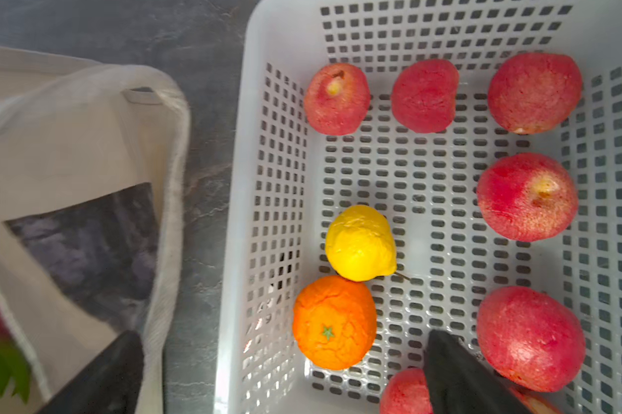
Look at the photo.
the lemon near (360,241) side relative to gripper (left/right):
Right
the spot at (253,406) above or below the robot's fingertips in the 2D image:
Below
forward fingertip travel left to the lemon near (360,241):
13.2 cm
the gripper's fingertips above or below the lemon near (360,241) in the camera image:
Below
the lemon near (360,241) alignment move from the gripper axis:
Right by 6.0 cm; down by 7.3 cm
